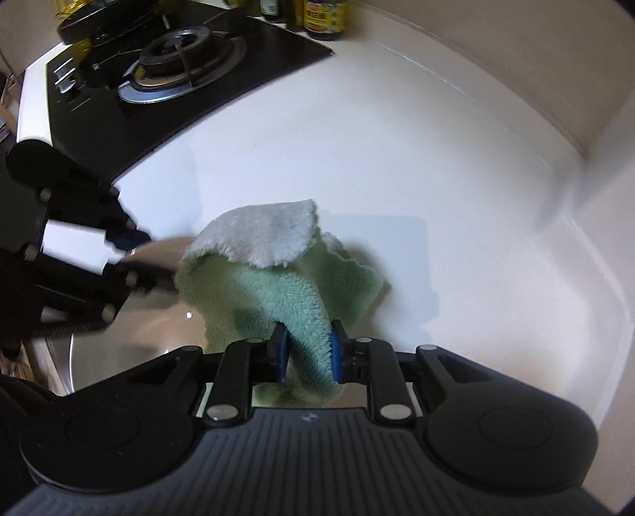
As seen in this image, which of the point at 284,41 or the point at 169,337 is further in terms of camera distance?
the point at 284,41

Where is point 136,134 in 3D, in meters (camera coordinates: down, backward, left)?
(-0.160, -0.315, 0.225)

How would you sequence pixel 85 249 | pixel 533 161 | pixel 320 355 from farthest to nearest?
pixel 533 161
pixel 85 249
pixel 320 355

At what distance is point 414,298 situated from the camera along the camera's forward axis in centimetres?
24.8

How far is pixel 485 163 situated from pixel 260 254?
1.066 ft

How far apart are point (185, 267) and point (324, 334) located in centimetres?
7.9

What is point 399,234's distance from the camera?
0.271m

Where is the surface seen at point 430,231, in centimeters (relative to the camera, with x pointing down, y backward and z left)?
(-2.5, -27.3, -12.1)

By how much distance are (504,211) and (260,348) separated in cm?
32.0

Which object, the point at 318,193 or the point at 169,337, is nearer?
the point at 169,337

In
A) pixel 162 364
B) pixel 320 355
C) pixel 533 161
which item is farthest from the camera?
pixel 533 161

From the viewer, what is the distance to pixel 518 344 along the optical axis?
0.229 m

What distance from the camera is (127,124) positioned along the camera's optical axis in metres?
0.323

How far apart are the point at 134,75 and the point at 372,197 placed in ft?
1.399

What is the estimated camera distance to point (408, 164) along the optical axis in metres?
0.302

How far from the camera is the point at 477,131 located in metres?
0.327

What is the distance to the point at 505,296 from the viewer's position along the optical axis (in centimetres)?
24.8

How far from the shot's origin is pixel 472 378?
67 millimetres

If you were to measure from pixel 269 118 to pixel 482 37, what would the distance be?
0.328 metres

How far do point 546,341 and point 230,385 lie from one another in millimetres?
324

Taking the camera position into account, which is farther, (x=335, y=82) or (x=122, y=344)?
(x=335, y=82)

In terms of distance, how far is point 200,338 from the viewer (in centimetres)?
23.0

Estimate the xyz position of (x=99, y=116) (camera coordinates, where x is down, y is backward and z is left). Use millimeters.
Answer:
(-220, -337, 326)
